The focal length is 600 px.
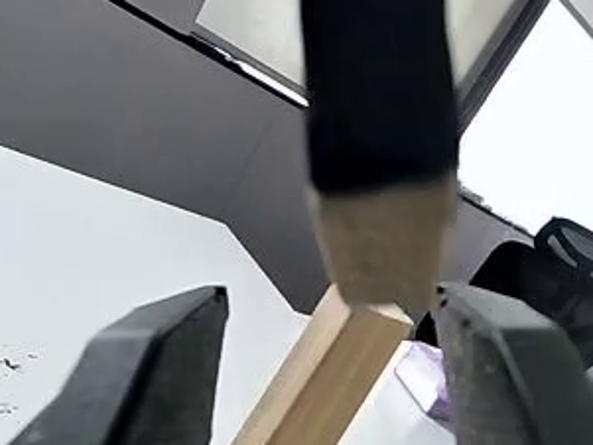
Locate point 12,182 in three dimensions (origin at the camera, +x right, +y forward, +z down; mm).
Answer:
(-333, 746, -46)

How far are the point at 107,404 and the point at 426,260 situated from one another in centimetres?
4.9

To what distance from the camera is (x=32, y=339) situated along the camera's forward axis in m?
0.488

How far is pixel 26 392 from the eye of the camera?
0.432 meters

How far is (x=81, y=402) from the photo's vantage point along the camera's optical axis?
0.068 metres

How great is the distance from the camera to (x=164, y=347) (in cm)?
7.7

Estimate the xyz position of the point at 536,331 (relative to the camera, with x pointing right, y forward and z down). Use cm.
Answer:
(3.1, 7.4, 1.4)

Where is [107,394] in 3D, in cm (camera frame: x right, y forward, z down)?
(-2.1, 6.9, 2.0)

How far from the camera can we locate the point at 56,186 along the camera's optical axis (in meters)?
0.800

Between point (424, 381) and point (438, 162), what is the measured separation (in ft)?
2.431

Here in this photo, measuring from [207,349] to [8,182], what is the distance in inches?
28.50

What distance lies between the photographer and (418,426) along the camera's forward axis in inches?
27.46

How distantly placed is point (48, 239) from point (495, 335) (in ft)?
2.133

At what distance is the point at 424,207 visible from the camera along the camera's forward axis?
0.282 ft

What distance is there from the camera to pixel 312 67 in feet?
0.292

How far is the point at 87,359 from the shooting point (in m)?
0.075
